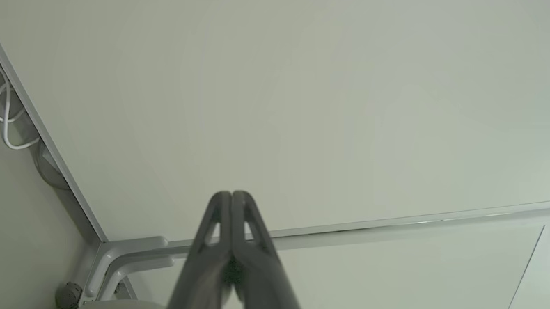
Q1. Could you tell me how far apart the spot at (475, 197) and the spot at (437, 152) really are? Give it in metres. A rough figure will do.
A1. approximately 0.18 metres

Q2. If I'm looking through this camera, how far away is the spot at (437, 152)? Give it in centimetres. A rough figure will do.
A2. approximately 79 centimetres

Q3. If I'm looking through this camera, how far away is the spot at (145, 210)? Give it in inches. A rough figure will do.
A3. approximately 32 inches

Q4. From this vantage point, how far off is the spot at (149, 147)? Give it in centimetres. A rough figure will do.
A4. approximately 72 centimetres

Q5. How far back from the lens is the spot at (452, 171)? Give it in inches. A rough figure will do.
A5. approximately 32 inches

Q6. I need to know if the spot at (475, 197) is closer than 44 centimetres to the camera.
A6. no

